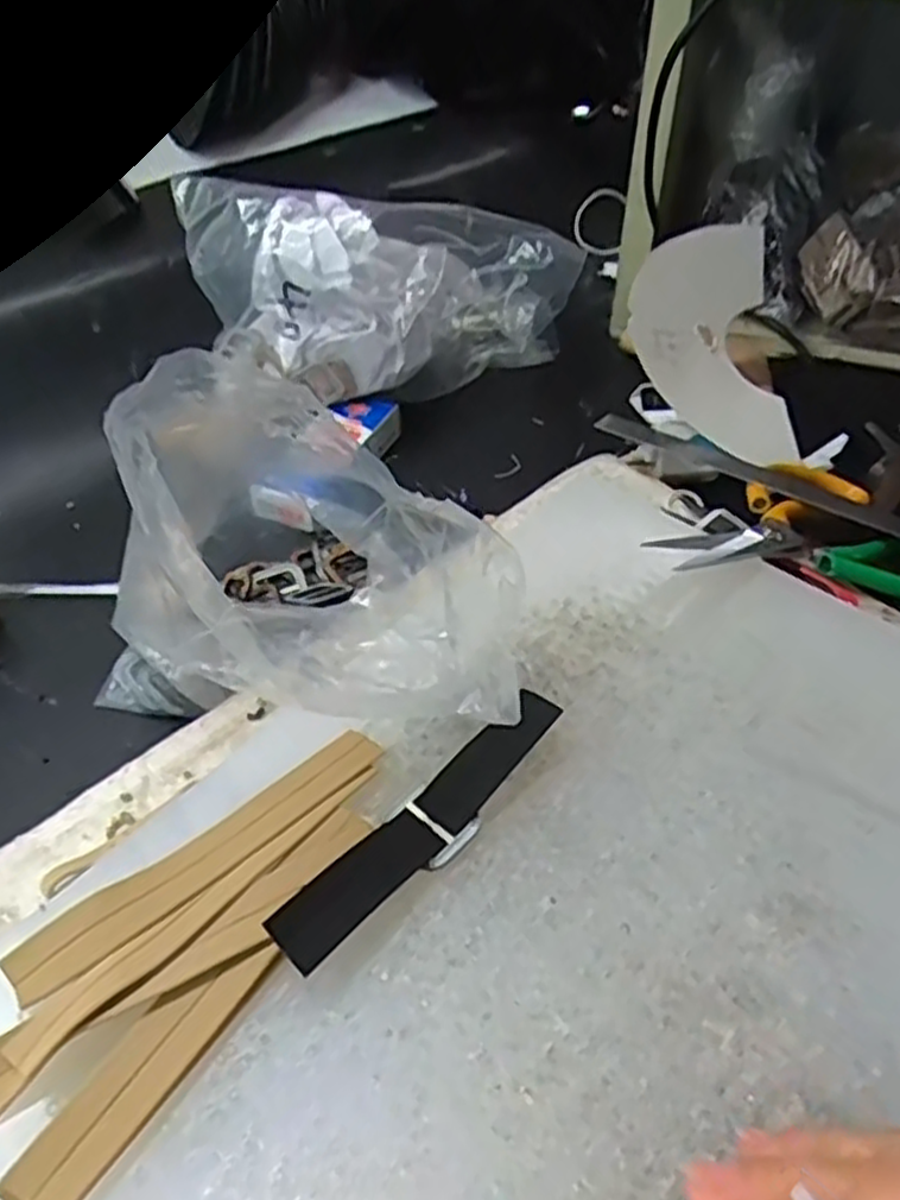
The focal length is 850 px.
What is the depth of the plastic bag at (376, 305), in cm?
52.1
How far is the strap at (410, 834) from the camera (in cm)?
28.5
